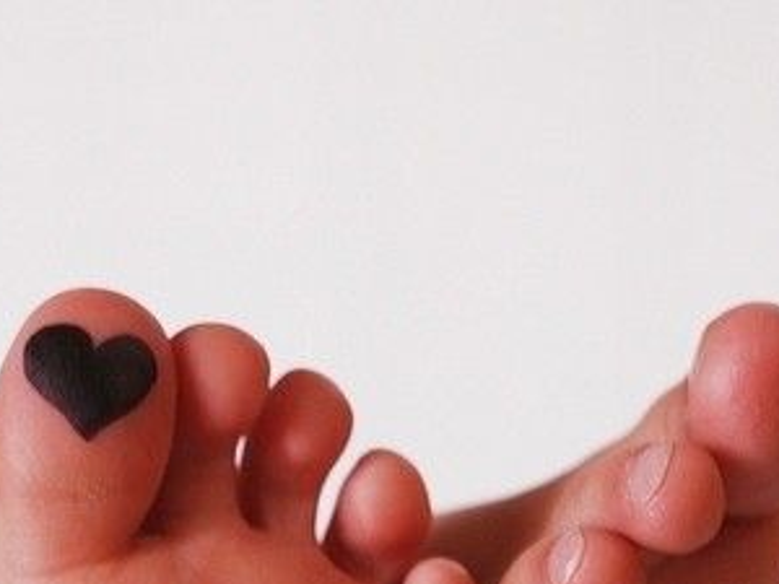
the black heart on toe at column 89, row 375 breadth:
19 mm.
